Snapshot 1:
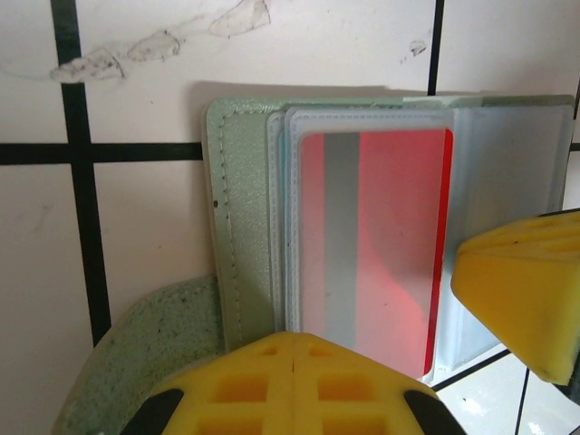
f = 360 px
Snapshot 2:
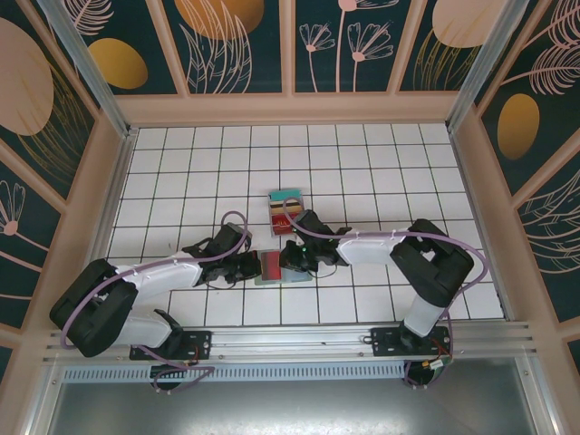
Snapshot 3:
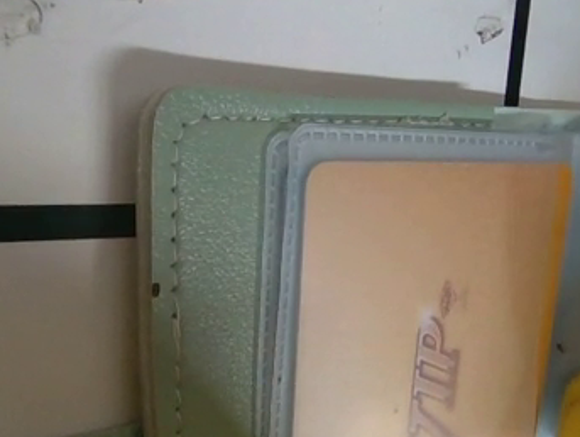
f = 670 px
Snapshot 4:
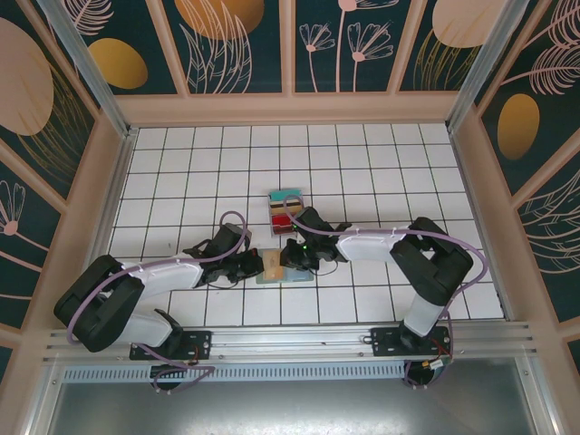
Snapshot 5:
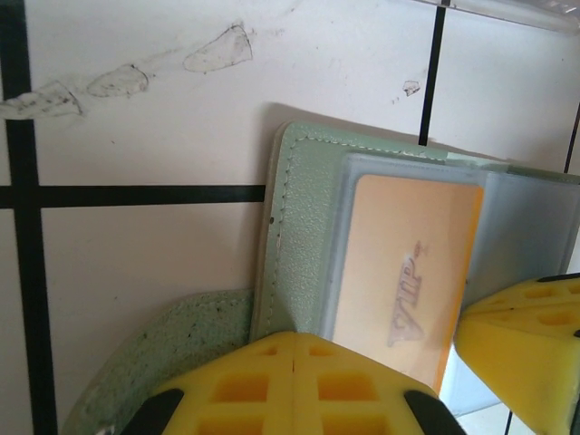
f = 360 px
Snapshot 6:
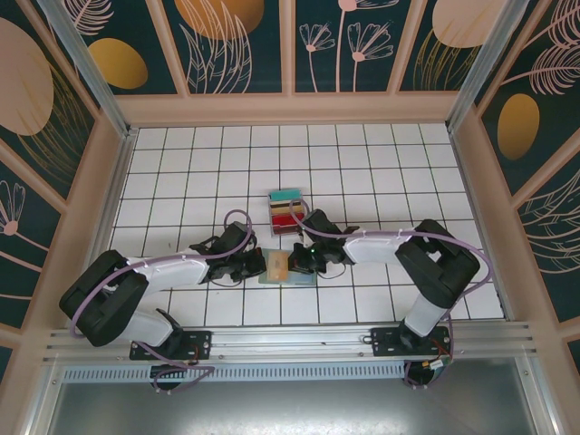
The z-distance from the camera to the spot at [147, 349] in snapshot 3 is 7.9 cm.
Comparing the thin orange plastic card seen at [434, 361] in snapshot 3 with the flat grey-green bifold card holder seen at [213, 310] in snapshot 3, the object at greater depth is the thin orange plastic card.
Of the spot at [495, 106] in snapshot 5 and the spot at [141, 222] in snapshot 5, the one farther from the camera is the spot at [495, 106] in snapshot 5.
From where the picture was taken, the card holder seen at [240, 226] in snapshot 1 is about 8.6 cm away.
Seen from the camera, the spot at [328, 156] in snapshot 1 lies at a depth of 9.1 cm.
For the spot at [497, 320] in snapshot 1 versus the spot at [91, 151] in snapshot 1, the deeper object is the spot at [497, 320] in snapshot 1.
